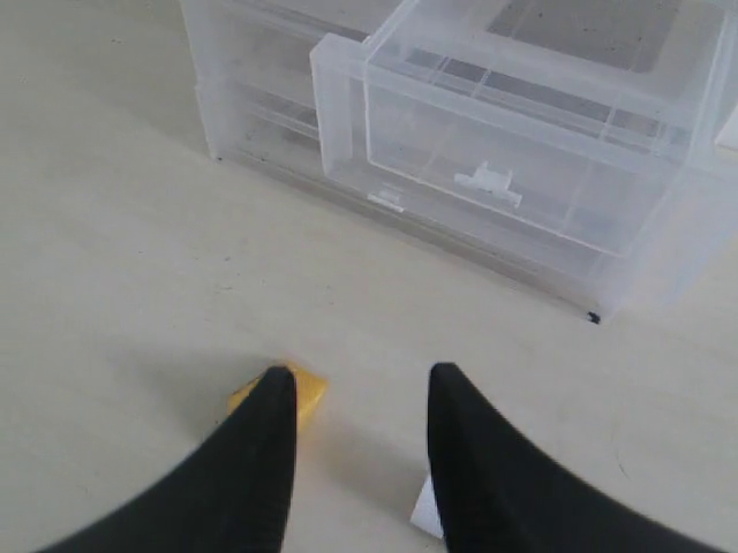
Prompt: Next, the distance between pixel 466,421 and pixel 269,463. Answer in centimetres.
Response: The actual distance between pixel 466,421 and pixel 269,463 is close to 3.2 centimetres.

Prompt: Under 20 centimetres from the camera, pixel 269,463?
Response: Yes.

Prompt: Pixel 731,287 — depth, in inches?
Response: The z-distance from the camera to pixel 731,287 is 16.9 inches.

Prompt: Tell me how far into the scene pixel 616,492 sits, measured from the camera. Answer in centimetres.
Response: In camera coordinates, pixel 616,492 has a depth of 32.7 centimetres.

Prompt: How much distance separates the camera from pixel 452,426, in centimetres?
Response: In camera coordinates, pixel 452,426 has a depth of 9.5 centimetres.

